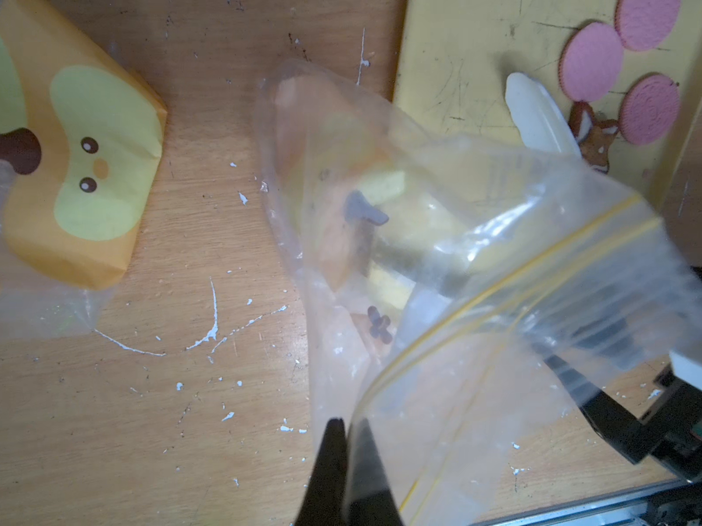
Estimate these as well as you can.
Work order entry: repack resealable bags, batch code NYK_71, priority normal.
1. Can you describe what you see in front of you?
A clear zip bag with yellow lines along its seal is in front of my gripper, over a scratched wooden surface. To the left is an orange package with a cartoon face on a pale green patch. At the top right, a yellow tray or board holds round pink pieces, a white oblong item and a small brown animal figure.
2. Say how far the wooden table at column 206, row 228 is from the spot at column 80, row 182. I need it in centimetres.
6.8
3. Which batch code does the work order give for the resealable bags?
Batch code NYK_71
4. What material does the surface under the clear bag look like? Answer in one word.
Wood
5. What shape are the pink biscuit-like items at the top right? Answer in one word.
Round
